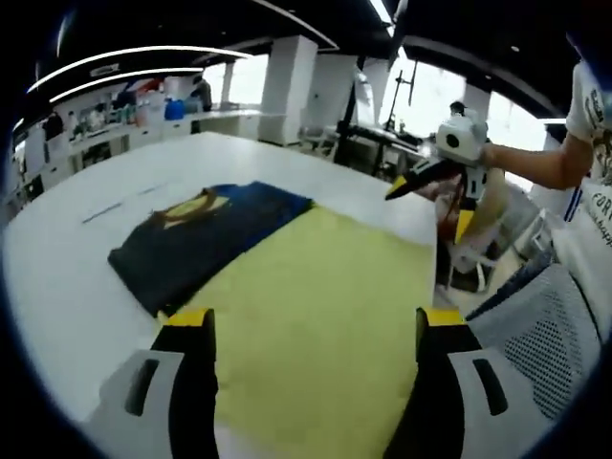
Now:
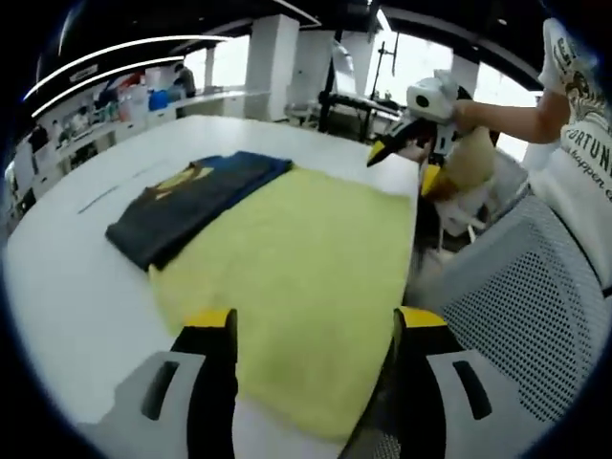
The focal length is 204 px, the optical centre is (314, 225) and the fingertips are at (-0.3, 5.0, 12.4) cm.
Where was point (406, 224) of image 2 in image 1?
[427, 274]
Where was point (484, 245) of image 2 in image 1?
[507, 310]
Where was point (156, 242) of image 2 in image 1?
[164, 283]
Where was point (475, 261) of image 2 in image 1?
[498, 324]
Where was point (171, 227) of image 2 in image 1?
[181, 266]
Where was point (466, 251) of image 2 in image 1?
[489, 313]
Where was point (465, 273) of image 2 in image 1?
[486, 336]
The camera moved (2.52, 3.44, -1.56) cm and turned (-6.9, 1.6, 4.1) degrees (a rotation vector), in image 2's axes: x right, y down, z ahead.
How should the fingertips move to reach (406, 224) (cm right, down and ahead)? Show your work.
In image 1: (427, 274)
Lens distortion: too large to triangulate
Depth ≈ 29.1 cm
Right of the camera ≈ 14.2 cm
Down from the camera ≈ -0.2 cm
Offset = (right, down, depth) - fingertips = (14.2, -0.2, 29.1) - (-0.3, 5.0, 12.4) = (14.5, -5.2, 16.7) cm
Would closing now pinch that exact spot? no
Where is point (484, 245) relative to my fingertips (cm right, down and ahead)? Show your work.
In image 1: (507, 310)
Lens distortion: too large to triangulate
Depth ≈ 13.6 cm
Right of the camera ≈ 15.4 cm
Down from the camera ≈ 1.8 cm
Offset = (right, down, depth) - fingertips = (15.4, 1.8, 13.6) - (-0.3, 5.0, 12.4) = (15.7, -3.2, 1.2) cm
Would closing now pinch that exact spot? no
